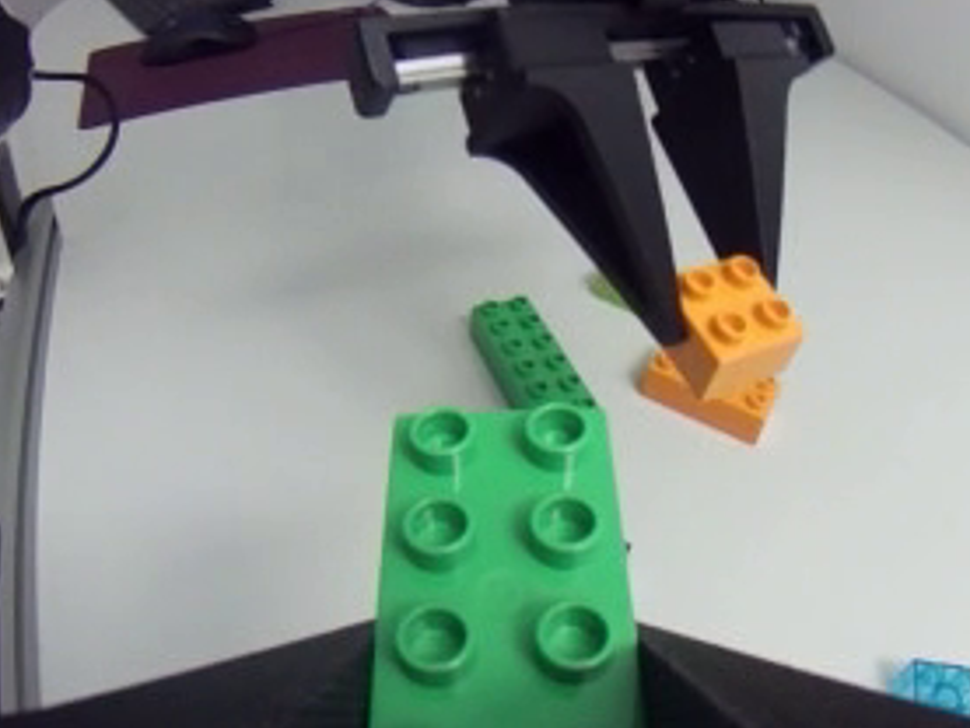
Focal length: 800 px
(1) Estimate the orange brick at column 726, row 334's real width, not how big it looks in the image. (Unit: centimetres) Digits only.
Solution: 3.2
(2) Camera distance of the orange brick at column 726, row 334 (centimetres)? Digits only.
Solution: 20.3
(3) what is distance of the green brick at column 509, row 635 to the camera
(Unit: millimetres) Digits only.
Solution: 98
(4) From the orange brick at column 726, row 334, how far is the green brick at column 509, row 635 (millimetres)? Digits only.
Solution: 129
